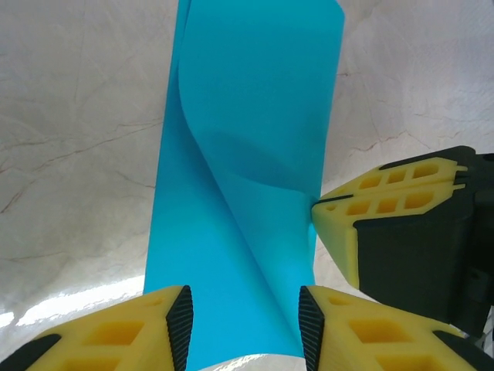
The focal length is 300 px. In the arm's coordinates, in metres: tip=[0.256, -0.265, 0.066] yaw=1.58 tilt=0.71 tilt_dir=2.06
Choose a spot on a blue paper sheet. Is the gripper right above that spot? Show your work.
Blue paper sheet: at (252, 69)
Where the gripper would land: (175, 255)
Error right in the picture ≈ 0.041 m
Error up in the picture ≈ 0.081 m
Picture right, in the arm's axes = (cos(yaw), sin(yaw)) = (cos(1.58), sin(1.58)) = (-0.009, 1.000)
Picture up, in the arm's axes = (-sin(yaw), cos(yaw)) = (-1.000, -0.009)
Move = error right × picture right + error up × picture up = 0.041 × (-0.009, 1.000) + 0.081 × (-1.000, -0.009) = (-0.081, 0.040) m
Target = tip + move = (0.256, -0.265) + (-0.081, 0.040) = (0.175, -0.225) m
Distance to move = √((-0.081)² + 0.040²) = 0.090 m
Lined up (within 0.02 m)? 0.090 ≥ 0.02, so no
